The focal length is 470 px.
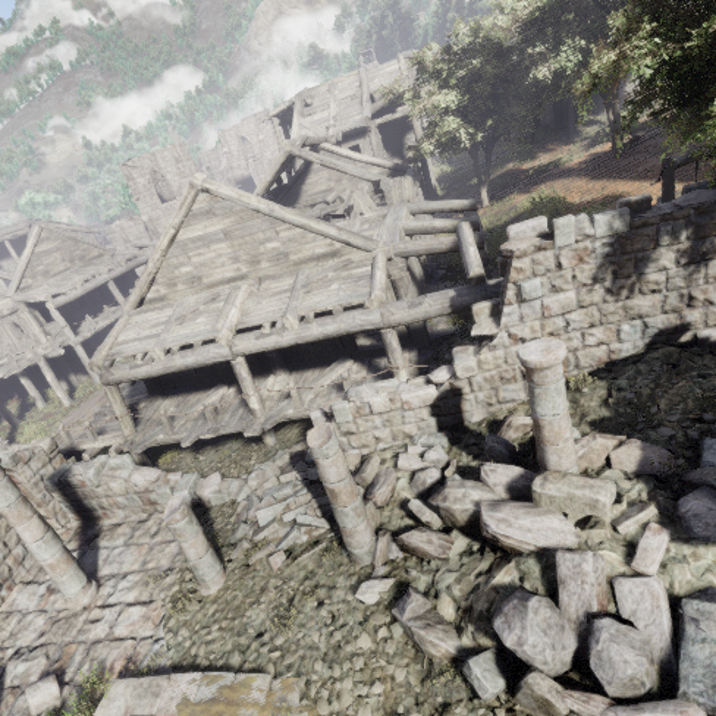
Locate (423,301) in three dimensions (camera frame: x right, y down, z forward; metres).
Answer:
(1.52, -1.35, 11.30)

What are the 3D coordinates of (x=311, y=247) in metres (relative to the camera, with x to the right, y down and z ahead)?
(-1.35, -3.15, 13.33)

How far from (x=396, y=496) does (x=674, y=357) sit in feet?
18.3

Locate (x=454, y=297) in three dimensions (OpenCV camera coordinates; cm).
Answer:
(220, -142, 1109)

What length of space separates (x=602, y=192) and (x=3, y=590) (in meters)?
21.6

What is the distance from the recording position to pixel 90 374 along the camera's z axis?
25.9m

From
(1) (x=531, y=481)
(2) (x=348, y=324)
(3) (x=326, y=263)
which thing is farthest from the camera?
(3) (x=326, y=263)

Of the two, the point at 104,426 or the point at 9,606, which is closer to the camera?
the point at 9,606

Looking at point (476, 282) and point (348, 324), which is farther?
point (348, 324)

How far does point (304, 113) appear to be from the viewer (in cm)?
3009

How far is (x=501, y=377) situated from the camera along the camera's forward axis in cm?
962

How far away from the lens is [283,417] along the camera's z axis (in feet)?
42.2

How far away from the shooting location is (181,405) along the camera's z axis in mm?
15221

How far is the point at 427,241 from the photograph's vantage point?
1296 centimetres

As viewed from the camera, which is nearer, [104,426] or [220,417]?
[220,417]

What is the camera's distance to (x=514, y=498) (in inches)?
306

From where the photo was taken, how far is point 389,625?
7331mm

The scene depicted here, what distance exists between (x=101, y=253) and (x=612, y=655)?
114ft

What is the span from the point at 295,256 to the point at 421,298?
423 centimetres

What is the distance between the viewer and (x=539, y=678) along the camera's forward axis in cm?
548

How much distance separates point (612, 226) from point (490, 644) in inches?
266

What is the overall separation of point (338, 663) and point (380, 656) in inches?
27.7

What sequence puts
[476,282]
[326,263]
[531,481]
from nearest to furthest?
[531,481] → [476,282] → [326,263]
